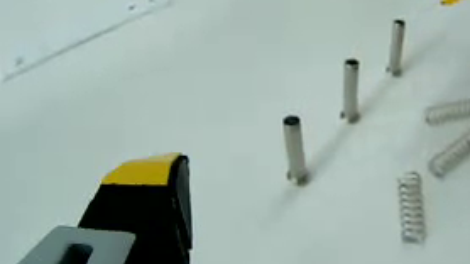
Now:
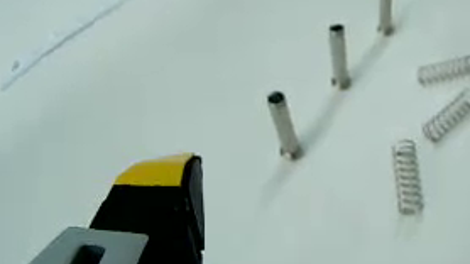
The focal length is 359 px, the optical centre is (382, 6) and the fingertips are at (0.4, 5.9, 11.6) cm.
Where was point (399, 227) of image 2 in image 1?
[402, 254]
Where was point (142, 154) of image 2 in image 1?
[132, 155]
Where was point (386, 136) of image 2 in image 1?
[392, 168]
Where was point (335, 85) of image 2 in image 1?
[344, 118]
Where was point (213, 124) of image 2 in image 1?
[219, 140]
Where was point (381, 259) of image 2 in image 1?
out of view
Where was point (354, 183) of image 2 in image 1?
[359, 210]
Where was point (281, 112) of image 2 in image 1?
[294, 135]
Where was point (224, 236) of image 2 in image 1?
[223, 248]
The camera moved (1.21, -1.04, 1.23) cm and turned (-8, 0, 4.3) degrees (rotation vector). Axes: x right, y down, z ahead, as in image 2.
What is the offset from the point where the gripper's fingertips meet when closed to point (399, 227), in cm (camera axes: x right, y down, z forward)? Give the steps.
Same point in image 1: (402, 254)
Lens distortion: too large to triangulate
Depth ~ 18.7 cm
Right of the camera ~ 1.0 cm
Down from the camera ~ 13.3 cm
Offset = (right, down, depth) - fingertips = (1.0, 13.3, 18.7) - (0.4, 5.9, 11.6) = (0.6, 7.4, 7.1) cm
Would closing now pinch that exact spot? no
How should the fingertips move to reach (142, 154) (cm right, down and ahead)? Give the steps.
Same point in image 1: (132, 155)
Lens distortion: too large to triangulate
Depth ~ 21.2 cm
Right of the camera ~ -18.3 cm
Down from the camera ~ 11.3 cm
Offset = (right, down, depth) - fingertips = (-18.3, 11.3, 21.2) - (0.4, 5.9, 11.6) = (-18.7, 5.4, 9.6) cm
Would closing now pinch that exact spot? no
